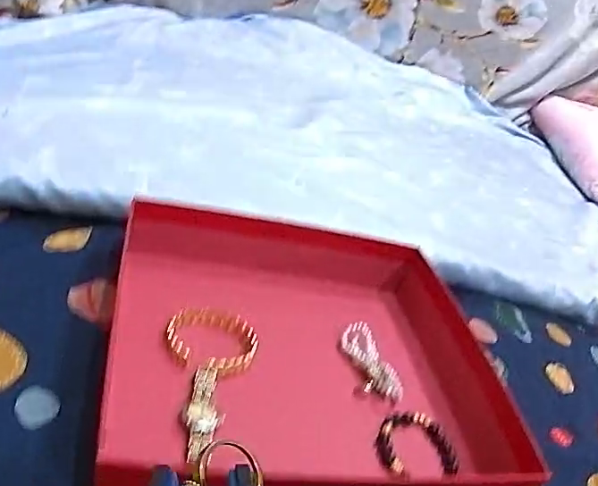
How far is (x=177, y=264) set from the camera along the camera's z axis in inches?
16.32

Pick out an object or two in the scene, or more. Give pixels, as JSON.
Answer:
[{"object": "ring", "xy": [223, 464]}]

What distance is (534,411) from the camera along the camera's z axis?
1.317ft

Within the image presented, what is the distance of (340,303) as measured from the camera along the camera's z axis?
1.443 feet

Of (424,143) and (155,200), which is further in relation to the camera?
(424,143)

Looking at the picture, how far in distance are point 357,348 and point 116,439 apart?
0.187 m

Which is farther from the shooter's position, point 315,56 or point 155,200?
point 315,56

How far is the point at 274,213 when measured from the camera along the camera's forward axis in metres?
0.469

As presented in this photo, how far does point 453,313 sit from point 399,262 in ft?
0.273

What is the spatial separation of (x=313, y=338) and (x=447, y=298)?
0.108 metres

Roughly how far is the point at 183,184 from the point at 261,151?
143mm

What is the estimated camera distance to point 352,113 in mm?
855

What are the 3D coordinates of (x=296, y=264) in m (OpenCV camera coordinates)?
(-0.002, 0.018, 0.446)

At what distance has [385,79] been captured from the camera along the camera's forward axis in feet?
3.682

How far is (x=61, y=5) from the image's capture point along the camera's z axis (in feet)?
3.406

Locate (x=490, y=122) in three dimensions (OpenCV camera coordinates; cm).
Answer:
(44.9, -28.8, 121.2)

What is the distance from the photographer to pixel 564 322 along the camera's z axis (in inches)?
22.46

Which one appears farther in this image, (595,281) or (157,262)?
(595,281)
